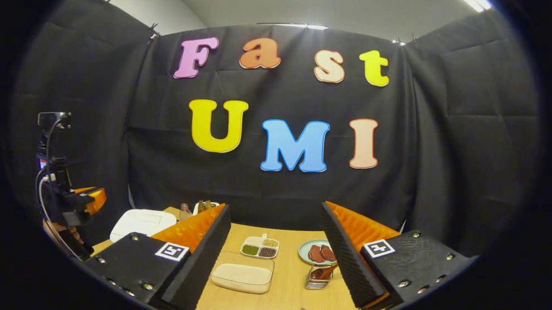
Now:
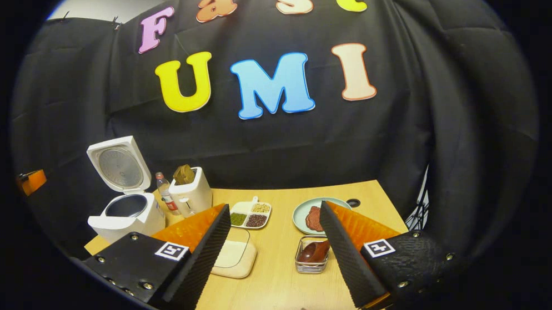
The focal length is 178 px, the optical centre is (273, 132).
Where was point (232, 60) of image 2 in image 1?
[266, 116]
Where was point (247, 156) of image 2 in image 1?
[259, 200]
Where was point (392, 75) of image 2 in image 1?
[393, 149]
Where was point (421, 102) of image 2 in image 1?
[411, 172]
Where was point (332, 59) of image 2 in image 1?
[348, 131]
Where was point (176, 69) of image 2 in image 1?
[212, 110]
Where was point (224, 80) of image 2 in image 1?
[254, 132]
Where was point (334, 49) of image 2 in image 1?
[352, 122]
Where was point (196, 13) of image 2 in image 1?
[240, 55]
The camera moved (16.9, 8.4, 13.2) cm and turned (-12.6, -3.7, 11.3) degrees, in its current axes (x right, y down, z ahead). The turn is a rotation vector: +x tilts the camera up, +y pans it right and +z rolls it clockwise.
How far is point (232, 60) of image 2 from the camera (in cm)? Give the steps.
Same point in image 1: (266, 116)
Lens distortion: too large to triangulate
Estimated depth ~ 72.8 cm
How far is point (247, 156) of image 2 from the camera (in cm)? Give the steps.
Same point in image 1: (259, 200)
Lens distortion: too large to triangulate
Estimated depth ~ 82.9 cm
